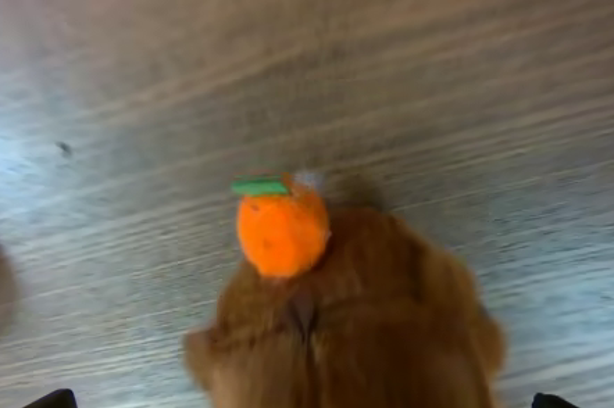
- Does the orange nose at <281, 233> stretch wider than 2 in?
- No.
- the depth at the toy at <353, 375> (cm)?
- 9 cm.
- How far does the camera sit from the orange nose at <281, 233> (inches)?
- 4 in.
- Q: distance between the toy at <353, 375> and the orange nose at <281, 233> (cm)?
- 3 cm.
